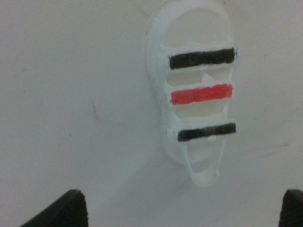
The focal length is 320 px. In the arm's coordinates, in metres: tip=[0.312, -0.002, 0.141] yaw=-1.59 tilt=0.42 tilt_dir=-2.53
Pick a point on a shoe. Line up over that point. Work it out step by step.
Shoe: pixel (192, 89)
Going straight down, the gripper lands at: (132, 59)
Error right in the image ≈ 0.029 m
Error up in the image ≈ -0.004 m
Image right, in the arm's axes = (cos(yaw), sin(yaw)) = (cos(-1.59), sin(-1.59)) = (-0.019, -1.000)
Image up, in the arm's axes = (-sin(yaw), cos(yaw)) = (1.000, -0.019)
Move = error right × image right + error up × image up = 0.029 × (-0.019, -1.000) + (-0.004) × (1.000, -0.019) = (-0.005, -0.029) m
Goal = tip + move = (0.312, -0.002) + (-0.005, -0.029) = (0.307, -0.031) m
Distance to move = √((-0.005)² + (-0.029)²) = 0.029 m
Lined up before the move (within 0.02 m)? 0.029 ≥ 0.02, so no
